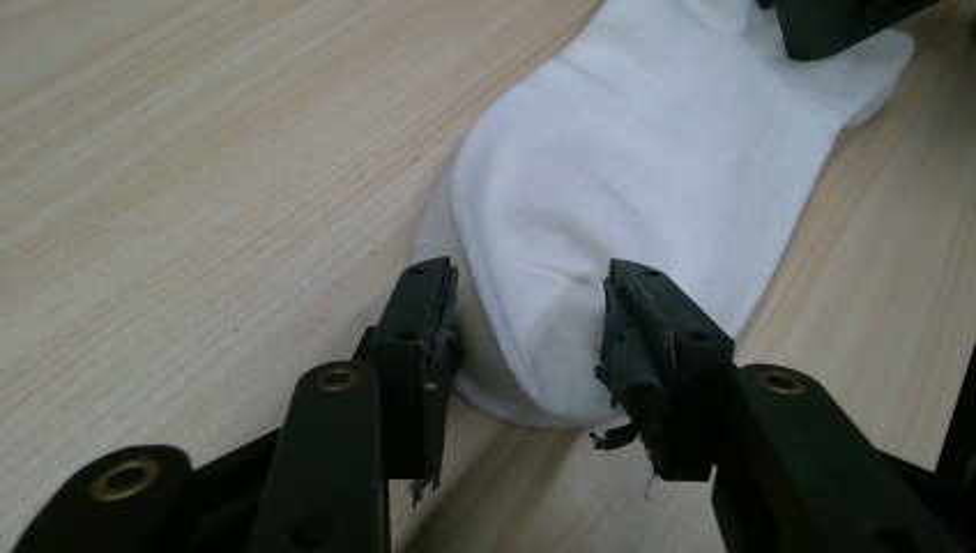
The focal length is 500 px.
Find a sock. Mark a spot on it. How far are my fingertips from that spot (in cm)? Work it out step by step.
Where the fingertips would meet: pixel (530, 310), depth ≈ 11.4 cm
Sock: pixel (654, 150), depth ≈ 13.3 cm
Ahead = object depth - fingertip depth = 13.3 - 11.4 = 1.9 cm
Right of the fingertips ≈ 3.5 cm
Down from the fingertips ≈ -4.1 cm
Total distance = sqrt(ahead^2 + right^2 + down^2) = sqrt(1.9^2 + 3.5^2 + (-4.1)^2) = 5.7 cm
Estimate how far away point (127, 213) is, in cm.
11.4
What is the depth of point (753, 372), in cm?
6.8
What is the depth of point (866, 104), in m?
0.162
